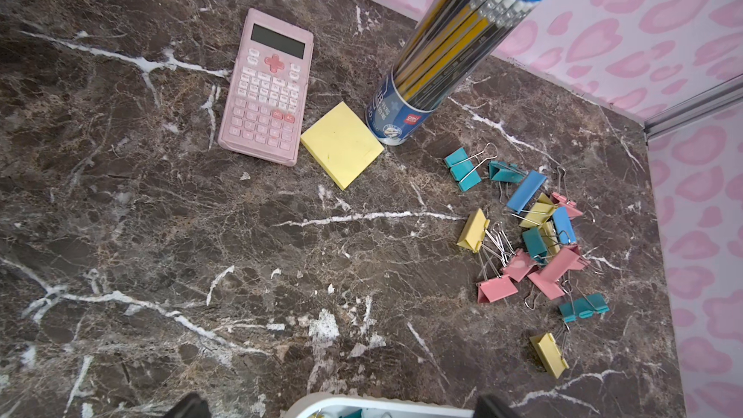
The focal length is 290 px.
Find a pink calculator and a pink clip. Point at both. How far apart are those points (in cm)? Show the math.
Pink calculator: at (260, 129), depth ≈ 30.5 cm
Pink clip: at (493, 289), depth ≈ 36.9 cm
Offset in the image plane ≈ 32.8 cm
Depth offset = 36.9 − 30.5 = 6.4 cm
Straight-line distance = √(offset in the image plane² + depth offset²) = √(32.8² + 6.4²) = 33.4 cm
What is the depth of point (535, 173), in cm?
37.1
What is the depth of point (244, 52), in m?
0.315
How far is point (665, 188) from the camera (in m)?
0.610
